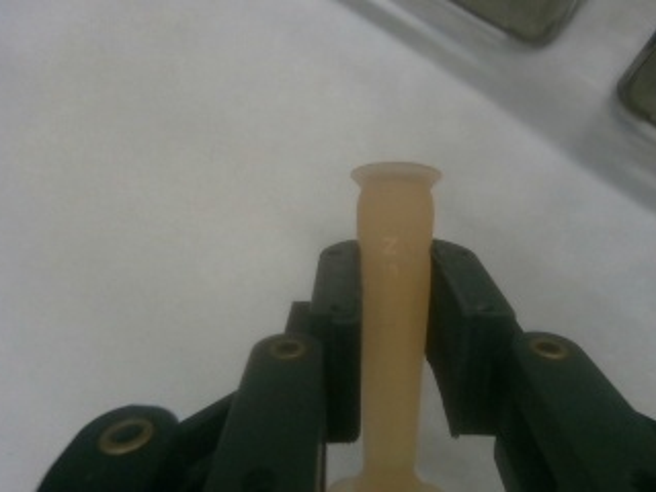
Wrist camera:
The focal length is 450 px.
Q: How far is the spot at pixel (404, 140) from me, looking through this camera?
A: Approximately 15.2 centimeters.
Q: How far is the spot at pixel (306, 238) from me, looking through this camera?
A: Approximately 14.8 centimeters.
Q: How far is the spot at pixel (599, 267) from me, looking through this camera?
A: Approximately 13.2 centimeters.
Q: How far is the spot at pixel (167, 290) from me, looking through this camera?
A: Approximately 15.1 centimeters.
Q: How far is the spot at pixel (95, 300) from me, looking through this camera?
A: Approximately 15.4 centimeters.
